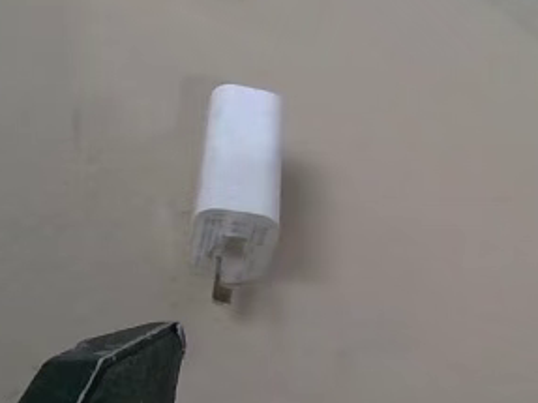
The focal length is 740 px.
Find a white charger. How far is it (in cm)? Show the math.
Location: (235, 227)
Edge pixels: (230, 303), (246, 86)
Span in pixels = √((246 − 230)² + (303 − 86)²) = 218 px
Physical span ≈ 6.8 cm
Depth = focal length × physical span ÷ span in pixels = 740 × 6.8 ÷ 218 = 23.1 cm
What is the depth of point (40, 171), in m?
0.225
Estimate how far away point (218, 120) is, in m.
0.225
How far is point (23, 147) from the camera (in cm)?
22.7
